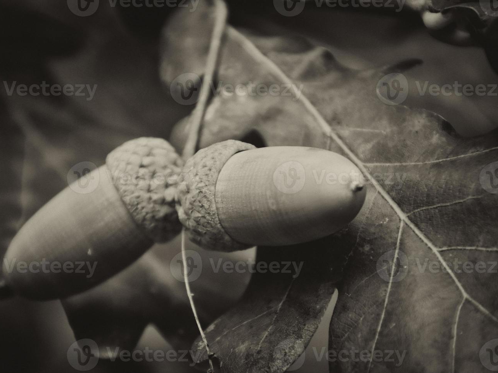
The distance separating the acorn @ (267, 195) and the textured acorn cap @ (205, 197) is roughly 1.2 cm.
To fit around the acorn @ (267, 195), the fingers should spread 1.5 cm.
Physically, the acorn @ (267, 195) is about 2.9 cm in length.
The actual length of the textured acorn cap @ (205, 197) is close to 1.7 cm.
The textured acorn cap @ (205, 197) has a depth from the camera of 9.9 cm.
